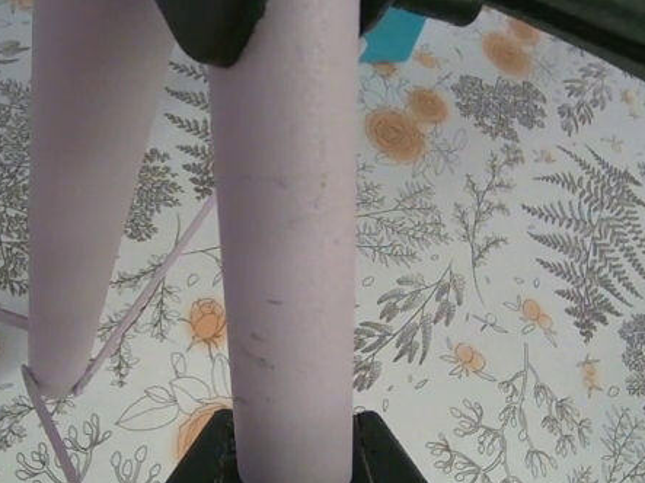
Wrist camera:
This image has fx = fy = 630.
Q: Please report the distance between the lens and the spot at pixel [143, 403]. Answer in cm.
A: Roughly 25.7 centimetres from the viewpoint.
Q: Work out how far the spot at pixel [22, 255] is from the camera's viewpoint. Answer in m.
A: Roughly 0.265 metres from the viewpoint.
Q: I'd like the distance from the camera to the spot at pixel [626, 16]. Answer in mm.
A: It's 64 millimetres away.
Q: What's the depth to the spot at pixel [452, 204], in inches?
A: Maybe 14.9 inches.
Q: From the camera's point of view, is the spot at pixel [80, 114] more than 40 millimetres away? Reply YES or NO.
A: YES
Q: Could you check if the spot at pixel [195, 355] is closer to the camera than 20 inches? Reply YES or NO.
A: YES
